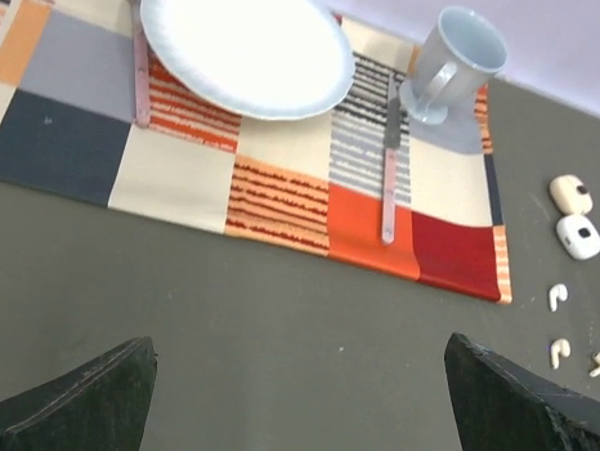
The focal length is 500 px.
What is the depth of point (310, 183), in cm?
47.1
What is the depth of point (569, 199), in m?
0.584
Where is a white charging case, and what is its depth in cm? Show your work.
Pixel: (578, 235)
Endpoints: (566, 217), (592, 256)
Size in the image = √((592 - 566)² + (256 - 217)²) = 47 px
True size ≈ 5.3 cm
Distance from the camera = focal length · true size / size in the image = 500 · 5.3 / 47 = 56.4 cm
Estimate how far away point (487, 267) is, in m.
0.502
